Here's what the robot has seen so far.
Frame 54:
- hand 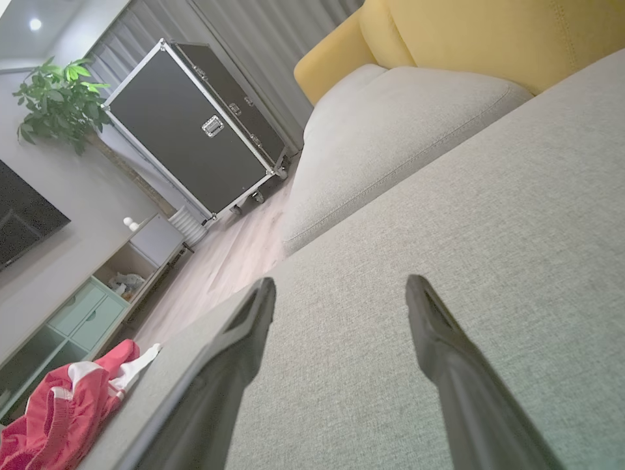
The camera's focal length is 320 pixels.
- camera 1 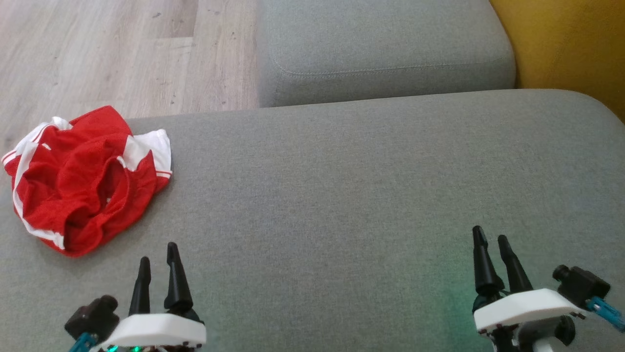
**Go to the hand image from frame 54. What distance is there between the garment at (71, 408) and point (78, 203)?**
3.04 m

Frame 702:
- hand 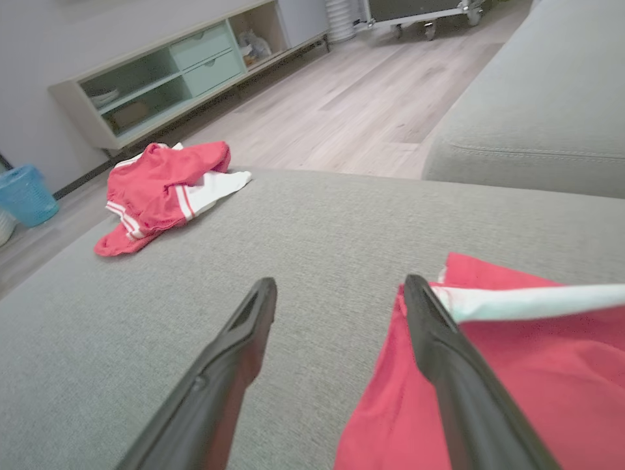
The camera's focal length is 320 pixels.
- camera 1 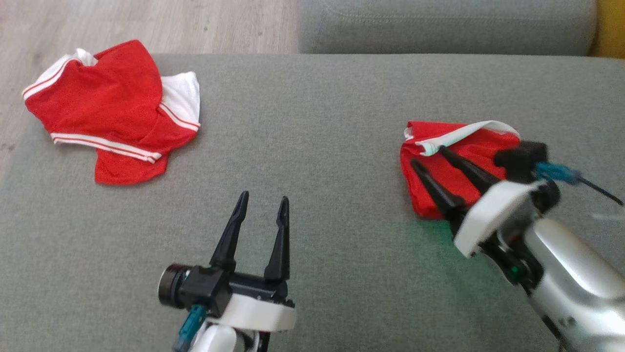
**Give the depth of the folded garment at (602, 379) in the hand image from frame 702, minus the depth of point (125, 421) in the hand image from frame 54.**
-0.29 m

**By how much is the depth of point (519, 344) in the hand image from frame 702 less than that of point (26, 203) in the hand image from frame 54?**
2.30 m

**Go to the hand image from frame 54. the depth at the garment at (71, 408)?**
0.42 m

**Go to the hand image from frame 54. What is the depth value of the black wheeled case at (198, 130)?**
2.62 m

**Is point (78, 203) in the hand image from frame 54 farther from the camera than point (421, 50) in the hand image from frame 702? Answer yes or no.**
Yes

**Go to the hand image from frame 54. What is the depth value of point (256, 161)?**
2.72 m

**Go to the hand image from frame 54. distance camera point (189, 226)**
3.42 m

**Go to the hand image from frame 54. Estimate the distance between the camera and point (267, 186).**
3.13 m

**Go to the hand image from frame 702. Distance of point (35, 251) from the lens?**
1.51 m

